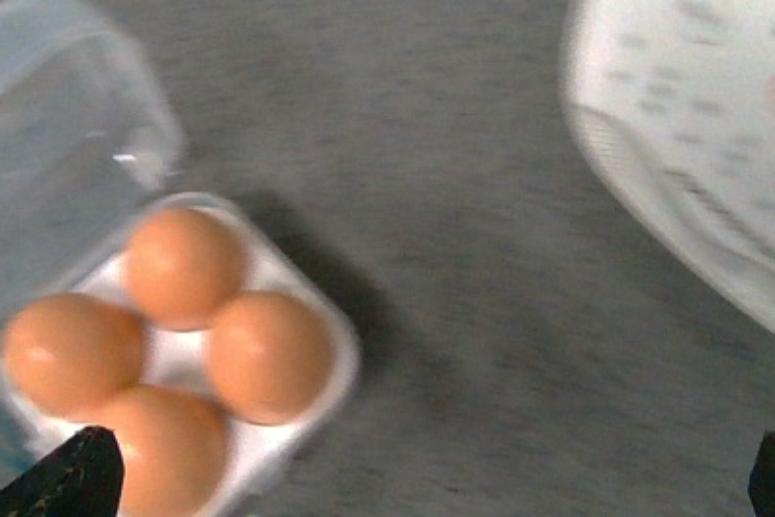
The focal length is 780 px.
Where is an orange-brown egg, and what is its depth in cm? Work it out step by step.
Location: (269, 351)
Edges: (222, 309), (313, 401)
Size in pixels = √((313 − 222)² + (401 − 309)²) = 129 px
True size ≈ 4.0 cm
Distance = focal length × true size / size in pixels = 780 × 4.0 / 129 = 24.2 cm
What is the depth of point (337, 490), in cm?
27.0
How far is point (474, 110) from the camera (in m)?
0.325
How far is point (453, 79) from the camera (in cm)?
33.2
